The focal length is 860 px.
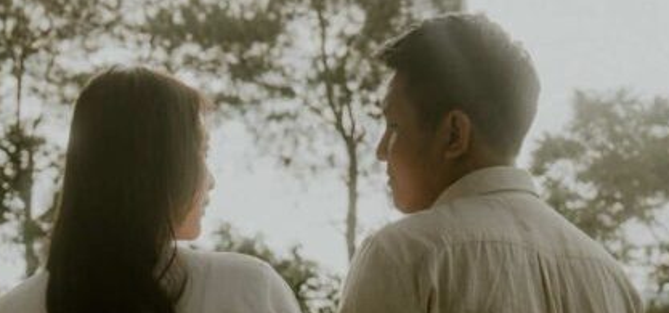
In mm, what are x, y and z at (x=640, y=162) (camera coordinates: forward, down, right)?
(27596, 221, 9418)

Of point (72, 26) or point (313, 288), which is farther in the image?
point (72, 26)

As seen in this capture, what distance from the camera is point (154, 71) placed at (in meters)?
1.98

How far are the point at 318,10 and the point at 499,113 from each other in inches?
823

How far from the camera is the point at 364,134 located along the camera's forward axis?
76.4 feet

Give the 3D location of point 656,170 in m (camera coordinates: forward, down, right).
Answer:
(27.30, 0.46, 9.80)

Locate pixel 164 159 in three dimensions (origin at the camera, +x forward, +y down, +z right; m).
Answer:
(1.89, 0.01, -0.38)

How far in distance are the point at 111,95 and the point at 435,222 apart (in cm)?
77

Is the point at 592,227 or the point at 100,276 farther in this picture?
the point at 592,227

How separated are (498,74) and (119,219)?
2.88ft

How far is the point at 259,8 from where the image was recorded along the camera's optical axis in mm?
22538

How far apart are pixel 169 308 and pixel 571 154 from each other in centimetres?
2844

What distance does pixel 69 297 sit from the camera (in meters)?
1.80

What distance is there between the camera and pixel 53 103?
1000 inches

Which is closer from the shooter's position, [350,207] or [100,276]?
[100,276]

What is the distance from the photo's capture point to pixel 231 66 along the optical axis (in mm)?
22796

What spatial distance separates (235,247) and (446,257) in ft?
32.9

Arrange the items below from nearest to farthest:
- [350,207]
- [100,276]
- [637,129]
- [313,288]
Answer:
[100,276] → [313,288] → [350,207] → [637,129]

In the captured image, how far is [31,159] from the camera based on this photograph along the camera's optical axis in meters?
25.1

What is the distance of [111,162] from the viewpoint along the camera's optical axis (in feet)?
6.12

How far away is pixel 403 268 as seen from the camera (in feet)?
5.71

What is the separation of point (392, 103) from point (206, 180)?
47 cm

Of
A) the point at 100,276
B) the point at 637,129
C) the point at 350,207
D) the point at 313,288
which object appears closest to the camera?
the point at 100,276
